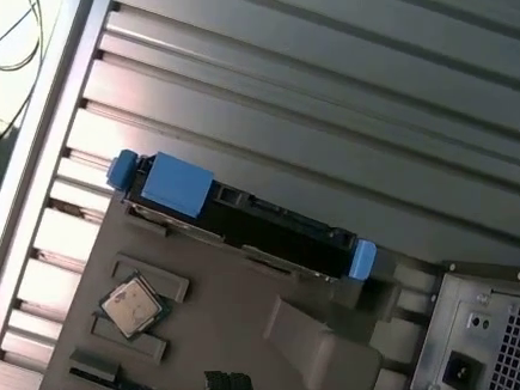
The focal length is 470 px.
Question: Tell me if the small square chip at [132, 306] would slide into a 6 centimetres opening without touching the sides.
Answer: Yes

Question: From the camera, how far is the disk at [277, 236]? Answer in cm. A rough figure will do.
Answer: 21

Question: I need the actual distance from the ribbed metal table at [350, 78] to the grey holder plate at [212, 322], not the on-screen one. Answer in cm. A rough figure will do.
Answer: 22

